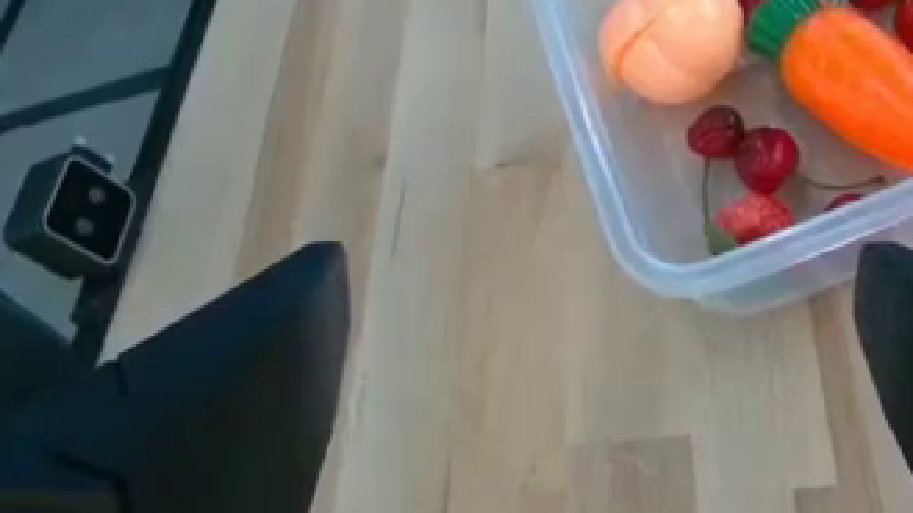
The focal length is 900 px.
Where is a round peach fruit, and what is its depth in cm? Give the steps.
Position in the image: (670, 40)
Edge pixels: (598, 37), (742, 37)
Size in the image = 742 - 598 = 144 px
Actual size: about 5.4 cm
Distance from the camera = focal length * actual size / size in the image = 900 * 5.4 / 144 = 33.8 cm
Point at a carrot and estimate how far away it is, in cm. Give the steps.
Position in the image: (869, 87)
Edge pixels: (820, 120), (899, 41)
Size in the image = sqrt((899 - 820)^2 + (120 - 41)^2) = 112 px
Actual size: about 3.8 cm
Distance from the camera = focal length * actual size / size in the image = 900 * 3.8 / 112 = 30.5 cm
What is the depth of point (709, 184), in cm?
33.2
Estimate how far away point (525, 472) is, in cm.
30.3
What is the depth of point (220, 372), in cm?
7.1
